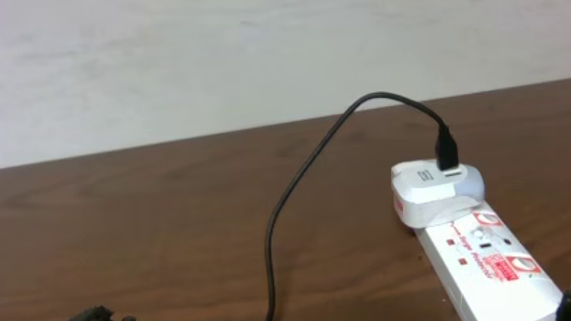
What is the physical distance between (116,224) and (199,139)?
197 mm

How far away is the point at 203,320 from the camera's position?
12.84 inches

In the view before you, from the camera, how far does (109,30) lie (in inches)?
22.19

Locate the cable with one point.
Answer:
[270, 265]

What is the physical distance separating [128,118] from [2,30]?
0.561 ft

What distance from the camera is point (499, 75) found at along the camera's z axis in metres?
0.611

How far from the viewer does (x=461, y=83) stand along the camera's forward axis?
0.616 m

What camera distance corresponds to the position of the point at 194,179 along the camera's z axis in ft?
1.722

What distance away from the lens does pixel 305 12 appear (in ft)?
1.850

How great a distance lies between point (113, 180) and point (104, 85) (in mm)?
131

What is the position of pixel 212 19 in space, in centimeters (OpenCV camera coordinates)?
(-8.9, -17.6, 56.3)

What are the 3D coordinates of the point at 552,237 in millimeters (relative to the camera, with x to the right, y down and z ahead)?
(220, 63, 337)

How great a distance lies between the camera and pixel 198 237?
1.383 ft

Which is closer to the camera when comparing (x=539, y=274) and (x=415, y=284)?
(x=539, y=274)

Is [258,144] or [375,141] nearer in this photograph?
[375,141]

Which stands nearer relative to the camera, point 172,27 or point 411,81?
point 172,27

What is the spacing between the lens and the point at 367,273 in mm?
340

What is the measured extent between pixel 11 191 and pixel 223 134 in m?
0.273
